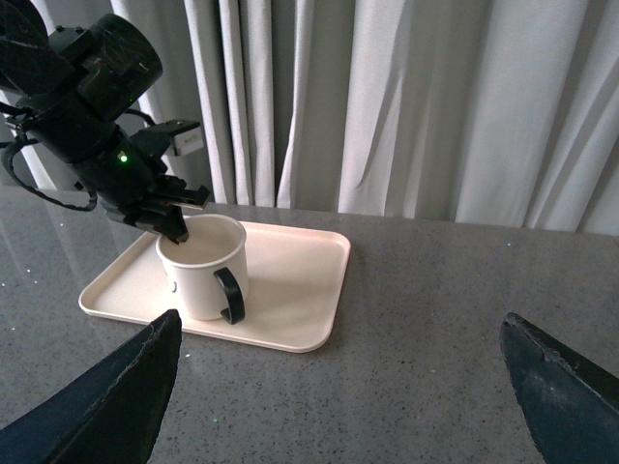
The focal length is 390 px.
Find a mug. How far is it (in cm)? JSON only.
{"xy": [205, 266], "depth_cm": 37.2}
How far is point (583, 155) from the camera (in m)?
0.499
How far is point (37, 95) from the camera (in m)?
0.274
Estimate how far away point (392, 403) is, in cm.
34.4
